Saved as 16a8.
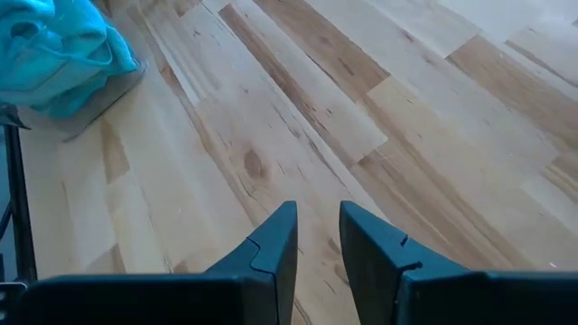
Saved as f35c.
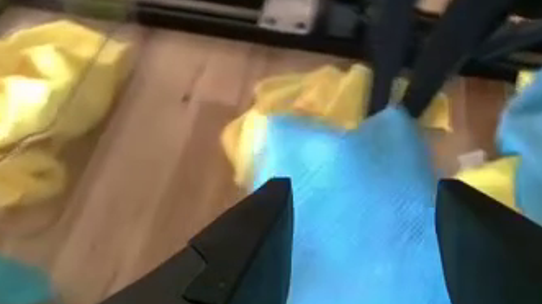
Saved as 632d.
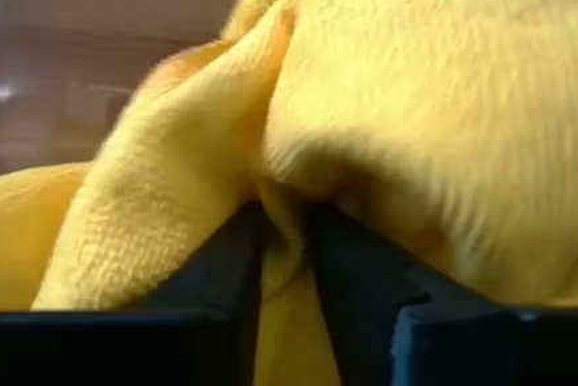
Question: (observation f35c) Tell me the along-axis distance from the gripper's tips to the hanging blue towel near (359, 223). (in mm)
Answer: 11 millimetres

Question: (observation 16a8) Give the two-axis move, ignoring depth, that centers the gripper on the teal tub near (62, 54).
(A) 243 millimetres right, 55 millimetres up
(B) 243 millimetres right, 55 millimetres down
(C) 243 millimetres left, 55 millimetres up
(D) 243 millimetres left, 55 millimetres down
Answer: (C)

